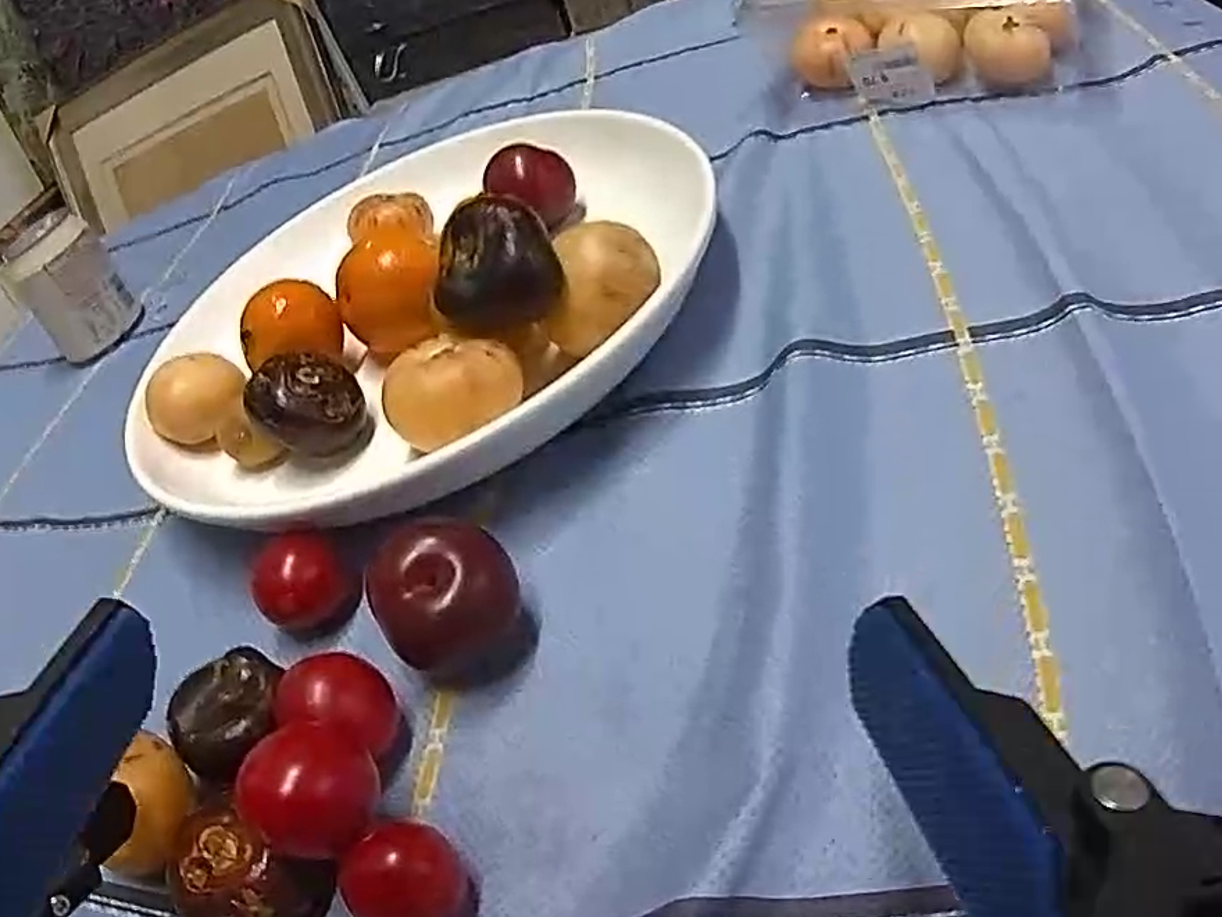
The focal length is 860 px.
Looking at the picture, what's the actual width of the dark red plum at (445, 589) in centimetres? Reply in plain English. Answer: Looks like 3.7 centimetres.
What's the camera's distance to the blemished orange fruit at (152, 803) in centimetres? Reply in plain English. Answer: The depth is 18.5 centimetres.
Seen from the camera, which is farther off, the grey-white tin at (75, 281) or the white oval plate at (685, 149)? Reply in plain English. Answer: My answer is the grey-white tin.
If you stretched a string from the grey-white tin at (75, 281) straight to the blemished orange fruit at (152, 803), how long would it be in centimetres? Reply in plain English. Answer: About 39.5 centimetres apart.
